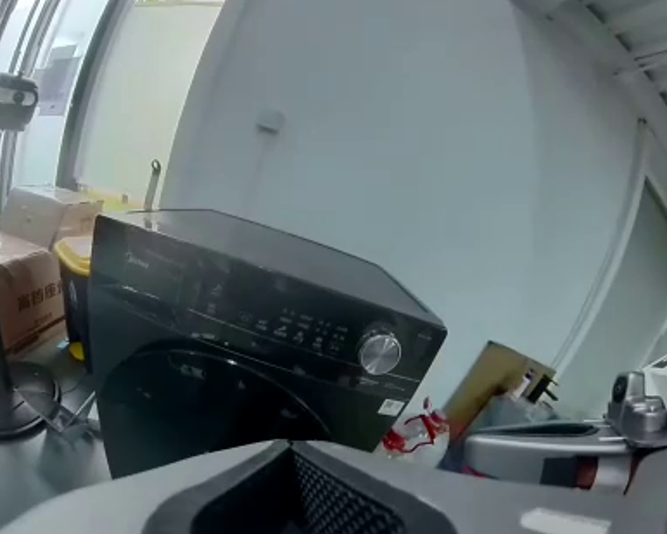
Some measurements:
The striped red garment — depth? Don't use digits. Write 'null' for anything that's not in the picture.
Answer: null
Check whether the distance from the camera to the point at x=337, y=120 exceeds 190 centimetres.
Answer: no
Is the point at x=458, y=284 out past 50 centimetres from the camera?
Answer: yes
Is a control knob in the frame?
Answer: yes
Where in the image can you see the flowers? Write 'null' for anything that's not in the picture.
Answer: null
